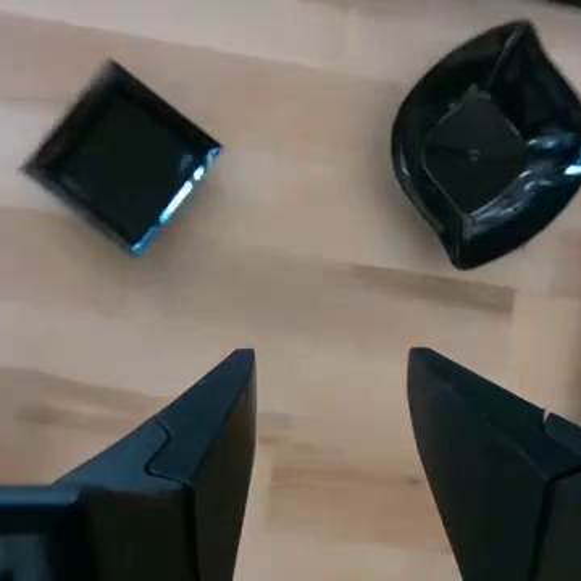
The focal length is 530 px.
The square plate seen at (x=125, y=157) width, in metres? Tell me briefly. Probably around 0.062m.
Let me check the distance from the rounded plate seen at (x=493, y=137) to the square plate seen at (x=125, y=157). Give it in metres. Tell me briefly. Just about 0.163m.
